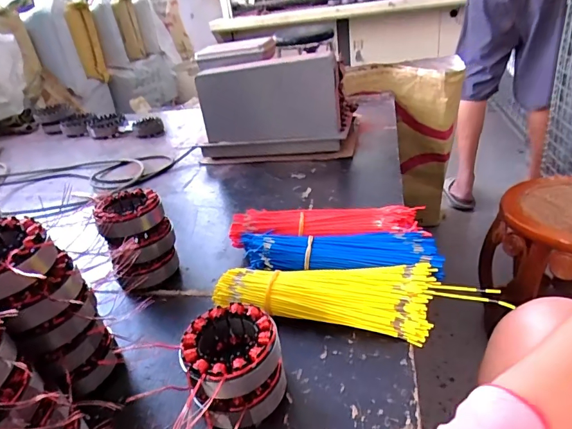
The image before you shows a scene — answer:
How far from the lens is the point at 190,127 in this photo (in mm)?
1196

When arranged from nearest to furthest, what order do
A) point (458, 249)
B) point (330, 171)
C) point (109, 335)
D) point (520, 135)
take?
1. point (109, 335)
2. point (330, 171)
3. point (458, 249)
4. point (520, 135)

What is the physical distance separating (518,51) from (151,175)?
128.0 cm

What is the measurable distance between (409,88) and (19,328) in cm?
119.9

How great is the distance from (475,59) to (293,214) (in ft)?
3.910

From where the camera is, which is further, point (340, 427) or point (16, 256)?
point (340, 427)

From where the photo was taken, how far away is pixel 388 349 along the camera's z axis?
1.415 feet

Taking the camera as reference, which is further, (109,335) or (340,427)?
(109,335)

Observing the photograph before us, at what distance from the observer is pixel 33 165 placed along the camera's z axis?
1120 millimetres

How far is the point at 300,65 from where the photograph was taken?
0.814 m

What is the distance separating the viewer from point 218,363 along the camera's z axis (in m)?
0.349

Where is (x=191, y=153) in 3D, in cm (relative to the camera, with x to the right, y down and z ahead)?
(-23.0, -14.7, 101.5)

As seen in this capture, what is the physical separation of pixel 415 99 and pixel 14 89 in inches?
57.51

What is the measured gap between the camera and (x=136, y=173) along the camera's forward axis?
37.44 inches

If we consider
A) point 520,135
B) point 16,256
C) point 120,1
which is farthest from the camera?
point 120,1

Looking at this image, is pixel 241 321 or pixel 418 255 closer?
pixel 241 321

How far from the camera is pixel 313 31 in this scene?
2.384 meters

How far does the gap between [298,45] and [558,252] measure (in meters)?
1.421

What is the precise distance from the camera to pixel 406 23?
8.380ft

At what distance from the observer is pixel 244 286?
492 millimetres

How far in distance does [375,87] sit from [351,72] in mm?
95

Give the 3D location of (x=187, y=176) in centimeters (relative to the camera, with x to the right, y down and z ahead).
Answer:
(-21.8, -8.3, 92.3)

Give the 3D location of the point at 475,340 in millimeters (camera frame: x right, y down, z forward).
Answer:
(513, 341, 1130)
